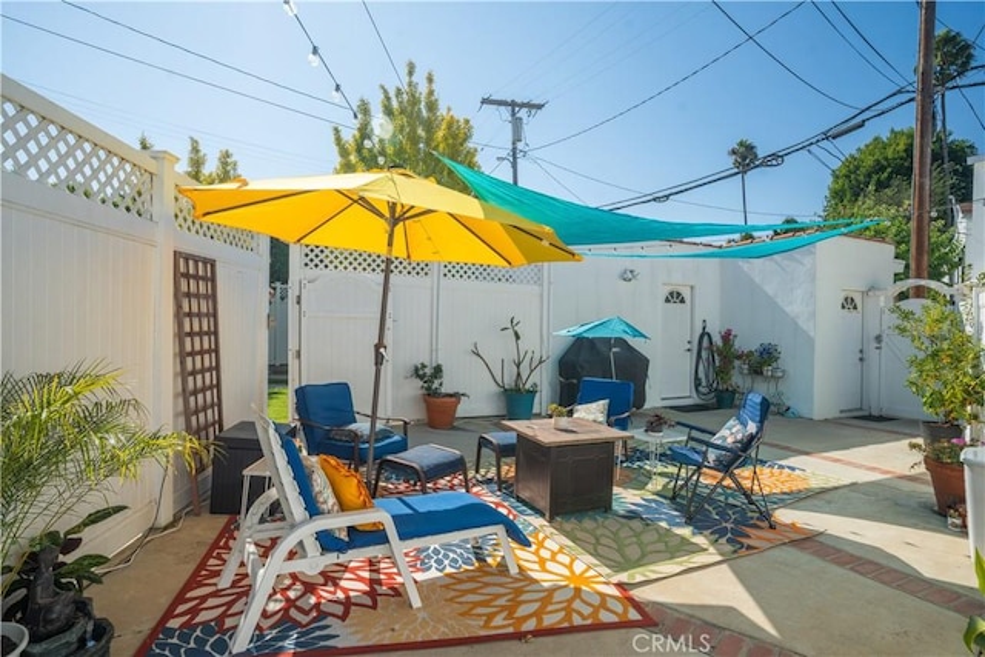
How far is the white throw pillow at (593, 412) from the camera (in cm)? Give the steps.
Edge pixels: (572, 411), (607, 411)
Physical size ≈ 36.4 cm
Apparent size = 607 - 572 = 35 px
Focal length ≈ 520 px
Depth = focal length × physical size / apparent size = 520 × 36.4 / 35 = 540.8 cm
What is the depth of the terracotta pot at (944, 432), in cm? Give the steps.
Edge pixels: (921, 432), (963, 432)
Physical size ≈ 37.9 cm
Apparent size = 963 - 921 = 42 px
Depth = focal length × physical size / apparent size = 520 × 37.9 / 42 = 469.2 cm
